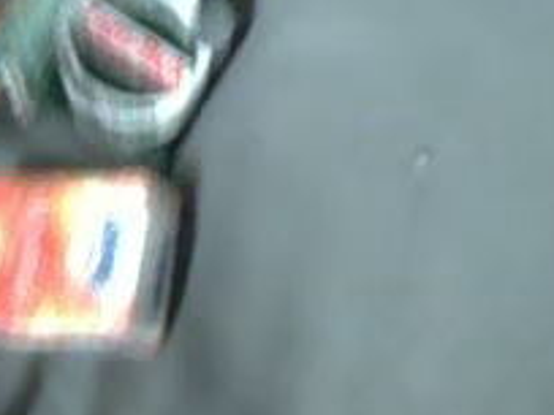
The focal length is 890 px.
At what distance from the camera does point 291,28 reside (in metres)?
0.29

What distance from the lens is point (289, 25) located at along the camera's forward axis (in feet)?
0.96

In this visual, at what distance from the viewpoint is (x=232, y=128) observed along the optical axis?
294 millimetres

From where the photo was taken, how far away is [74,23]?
240 mm

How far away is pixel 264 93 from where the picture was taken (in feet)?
0.96
